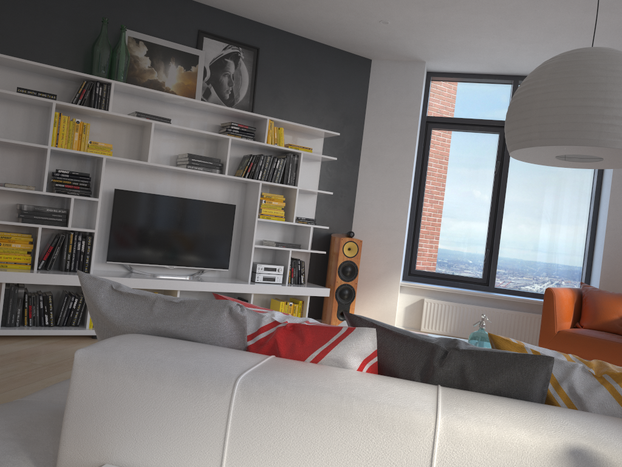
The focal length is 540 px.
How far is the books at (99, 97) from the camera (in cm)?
437.3
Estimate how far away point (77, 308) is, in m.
4.277
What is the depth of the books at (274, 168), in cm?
519.8
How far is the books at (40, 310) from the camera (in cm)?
417.7
